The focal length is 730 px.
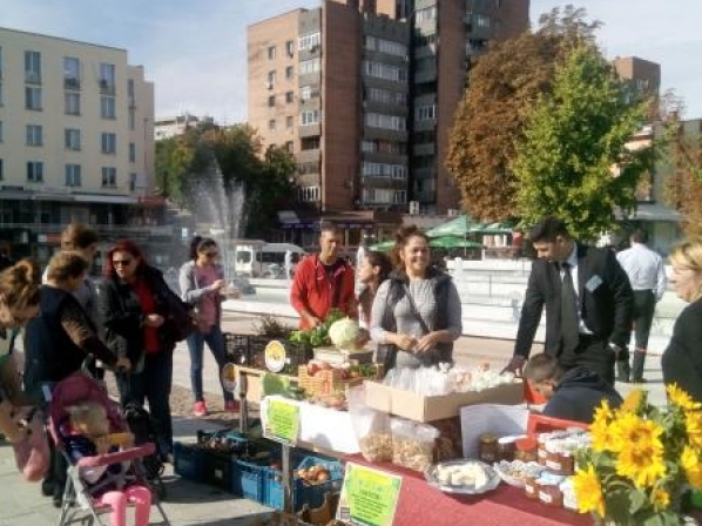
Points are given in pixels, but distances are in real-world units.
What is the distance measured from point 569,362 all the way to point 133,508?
10.2ft

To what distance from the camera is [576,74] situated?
25107 mm

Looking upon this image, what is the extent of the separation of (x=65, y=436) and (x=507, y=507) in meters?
2.62

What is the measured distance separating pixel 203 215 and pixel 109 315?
186ft

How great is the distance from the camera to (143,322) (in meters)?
5.52

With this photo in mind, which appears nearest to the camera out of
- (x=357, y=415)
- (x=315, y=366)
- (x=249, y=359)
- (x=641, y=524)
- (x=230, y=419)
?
(x=641, y=524)

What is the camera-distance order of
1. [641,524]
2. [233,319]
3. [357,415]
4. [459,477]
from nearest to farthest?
[641,524], [459,477], [357,415], [233,319]

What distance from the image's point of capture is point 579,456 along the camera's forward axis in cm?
241

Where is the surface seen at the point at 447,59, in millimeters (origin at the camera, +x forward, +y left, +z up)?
(63027, -8201, 17268)

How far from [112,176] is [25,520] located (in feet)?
179

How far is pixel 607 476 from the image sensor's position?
7.47 feet

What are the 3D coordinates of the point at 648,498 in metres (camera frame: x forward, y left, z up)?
(2.22, -0.90, -0.72)

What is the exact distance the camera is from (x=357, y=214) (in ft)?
186

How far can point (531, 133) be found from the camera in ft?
83.2

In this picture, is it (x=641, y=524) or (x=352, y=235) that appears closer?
(x=641, y=524)

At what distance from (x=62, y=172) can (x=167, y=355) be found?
5263 centimetres

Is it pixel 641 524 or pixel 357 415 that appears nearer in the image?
pixel 641 524

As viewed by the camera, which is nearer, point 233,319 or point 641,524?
point 641,524

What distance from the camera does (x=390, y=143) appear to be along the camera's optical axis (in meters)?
63.4

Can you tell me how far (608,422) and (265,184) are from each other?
179 ft

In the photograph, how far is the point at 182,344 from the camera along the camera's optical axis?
13952 millimetres

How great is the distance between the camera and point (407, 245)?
16.1ft

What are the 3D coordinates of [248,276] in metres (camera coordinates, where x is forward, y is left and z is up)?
(32.82, 4.63, -0.61)
